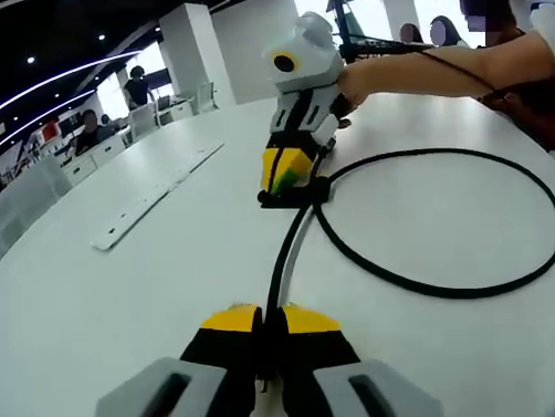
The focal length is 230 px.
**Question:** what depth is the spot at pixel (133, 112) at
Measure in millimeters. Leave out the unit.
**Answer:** 1896

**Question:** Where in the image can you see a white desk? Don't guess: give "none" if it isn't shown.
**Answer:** (115, 309)

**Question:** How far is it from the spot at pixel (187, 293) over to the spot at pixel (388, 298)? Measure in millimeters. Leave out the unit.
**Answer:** 134

